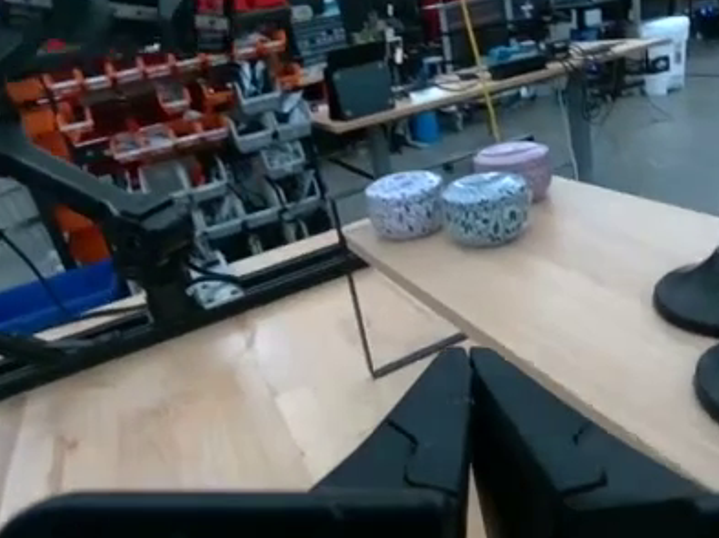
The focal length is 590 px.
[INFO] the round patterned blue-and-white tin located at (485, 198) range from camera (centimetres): 39.9
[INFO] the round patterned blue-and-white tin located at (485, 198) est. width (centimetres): 6.0
